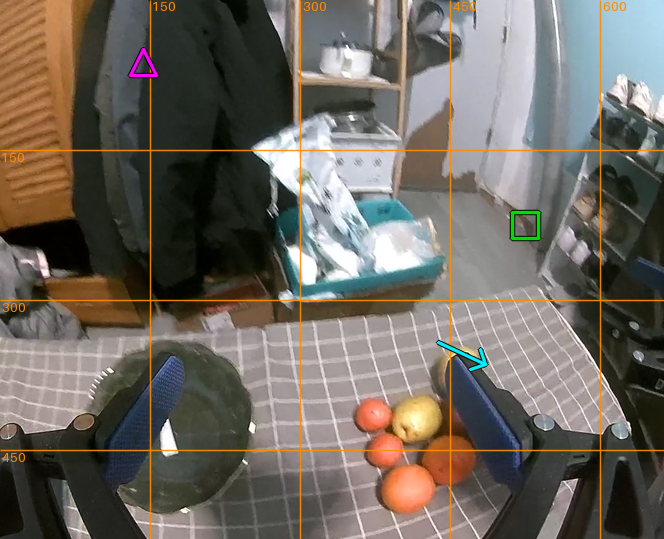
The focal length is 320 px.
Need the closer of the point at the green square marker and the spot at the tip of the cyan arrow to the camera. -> spot at the tip of the cyan arrow
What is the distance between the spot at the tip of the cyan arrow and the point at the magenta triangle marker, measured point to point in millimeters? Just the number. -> 809
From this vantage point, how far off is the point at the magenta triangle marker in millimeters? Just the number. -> 406
